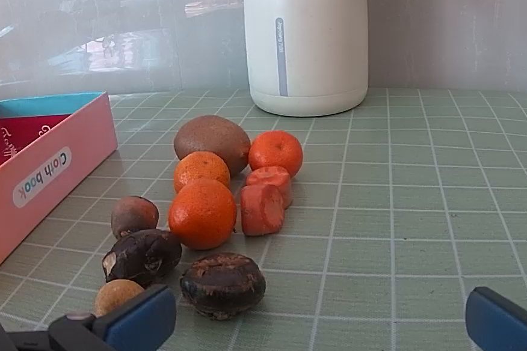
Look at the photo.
Depth reading at the large brown kiwi at <207, 133>? Roughly is fine.
Answer: around 12 inches
Would the small dark fruit at <224, 285> make it through a 3.3 inches-wide passage?
Answer: yes
Guess how far the small dark fruit at <224, 285> is from the lens. Roughly is fine.
Answer: around 8 inches
